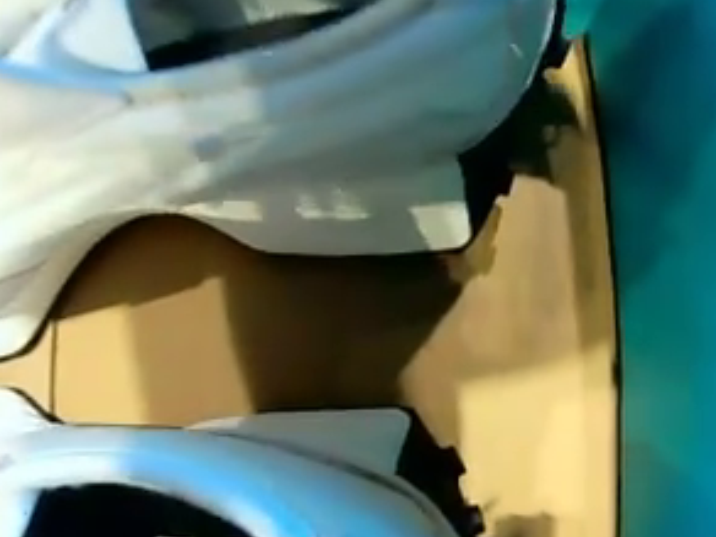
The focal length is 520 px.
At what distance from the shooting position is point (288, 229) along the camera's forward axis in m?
0.159

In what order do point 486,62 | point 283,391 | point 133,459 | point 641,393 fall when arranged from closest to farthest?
1. point 133,459
2. point 486,62
3. point 641,393
4. point 283,391

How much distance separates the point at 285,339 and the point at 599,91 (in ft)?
0.502

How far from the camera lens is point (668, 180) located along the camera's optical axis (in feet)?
0.440

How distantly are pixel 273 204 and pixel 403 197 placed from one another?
3.7cm

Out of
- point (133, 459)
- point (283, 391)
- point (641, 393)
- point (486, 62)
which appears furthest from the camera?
point (283, 391)

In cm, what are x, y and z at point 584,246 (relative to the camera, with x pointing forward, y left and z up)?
(17.3, -8.0, 1.0)

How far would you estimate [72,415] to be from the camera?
16.9 centimetres

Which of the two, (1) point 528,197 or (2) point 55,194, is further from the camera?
(1) point 528,197

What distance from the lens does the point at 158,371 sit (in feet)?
0.563

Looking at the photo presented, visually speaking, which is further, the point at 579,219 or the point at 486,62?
the point at 579,219

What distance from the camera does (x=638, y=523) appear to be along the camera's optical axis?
0.133 metres

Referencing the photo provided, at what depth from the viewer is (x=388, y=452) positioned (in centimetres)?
13.1

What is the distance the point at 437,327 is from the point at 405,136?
0.070 m

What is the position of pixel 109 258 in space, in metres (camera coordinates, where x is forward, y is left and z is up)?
(0.184, 0.096, 0.008)

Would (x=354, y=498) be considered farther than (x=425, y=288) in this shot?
No

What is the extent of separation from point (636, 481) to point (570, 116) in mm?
140

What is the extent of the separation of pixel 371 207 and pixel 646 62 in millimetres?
103

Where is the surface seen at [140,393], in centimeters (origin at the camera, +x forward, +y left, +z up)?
(17.0, 7.9, -4.0)

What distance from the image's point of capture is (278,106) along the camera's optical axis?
0.334ft

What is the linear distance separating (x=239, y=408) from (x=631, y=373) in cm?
13.2

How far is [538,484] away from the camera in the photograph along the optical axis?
0.152m

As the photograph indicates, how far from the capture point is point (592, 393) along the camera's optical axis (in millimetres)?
159
